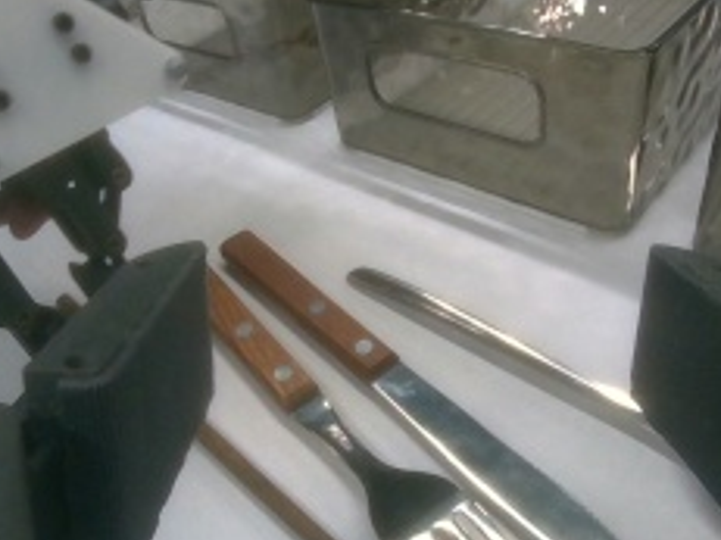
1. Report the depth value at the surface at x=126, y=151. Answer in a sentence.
In camera coordinates, the surface at x=126, y=151 has a depth of 37.0 cm.
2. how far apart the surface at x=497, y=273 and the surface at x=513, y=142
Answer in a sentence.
The 3D distance between the surface at x=497, y=273 and the surface at x=513, y=142 comes to 5.1 cm.
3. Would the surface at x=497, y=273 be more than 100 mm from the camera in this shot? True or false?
true
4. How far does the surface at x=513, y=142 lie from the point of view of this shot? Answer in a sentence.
Measured from the camera, the surface at x=513, y=142 is 26.1 cm away.
